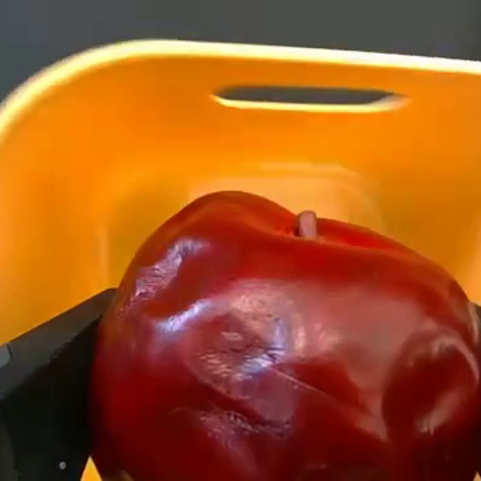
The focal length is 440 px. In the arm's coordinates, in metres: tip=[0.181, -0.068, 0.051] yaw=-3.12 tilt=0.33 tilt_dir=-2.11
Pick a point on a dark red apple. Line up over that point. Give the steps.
Dark red apple: at (290, 350)
Where the gripper would land: (281, 314)
Gap right in the image ≈ -0.012 m, ignoring height (the point only appears right of the landing spot because of the viewpoint)
Gap up in the image ≈ 0.007 m, ignoring height (the point only appears below the landing spot because of the viewpoint)
Image right, in the arm's axes = (cos(yaw), sin(yaw)) = (cos(-3.12), sin(-3.12)) = (-1.000, -0.022)
Image up, in the arm's axes = (-sin(yaw), cos(yaw)) = (0.022, -1.000)
Move = gap right × image right + gap up × image up = -0.012 × (-1.000, -0.022) + 0.007 × (0.022, -1.000) = (0.012, -0.007) m
Target = tip + move = (0.181, -0.068) + (0.012, -0.007) = (0.193, -0.075) m
Distance to move = √(0.012² + (-0.007)²) = 0.014 m
Lined up before moving (within 0.02 m)? 0.014 < 0.02, so yes
